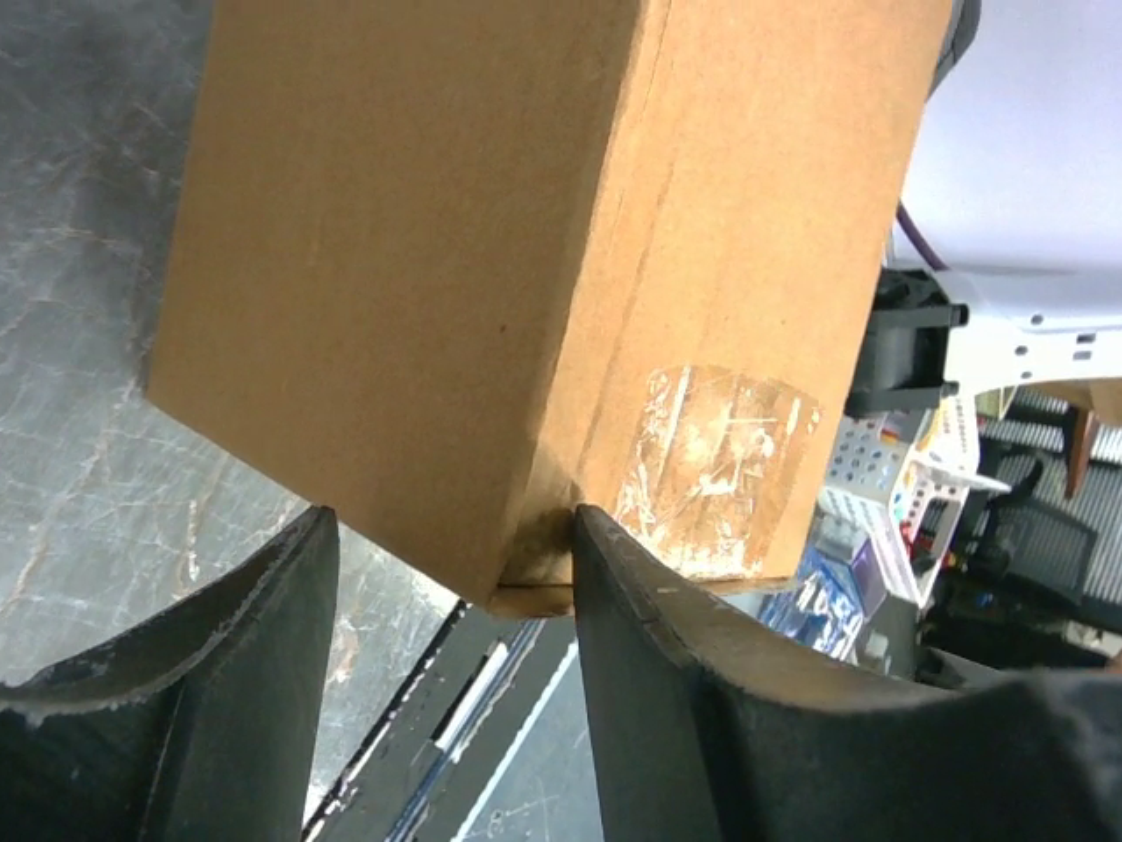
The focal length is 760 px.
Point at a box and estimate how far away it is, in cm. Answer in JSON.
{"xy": [537, 206], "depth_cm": 12.9}
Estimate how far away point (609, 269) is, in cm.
13.0
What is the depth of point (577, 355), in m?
0.131
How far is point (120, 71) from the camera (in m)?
0.240
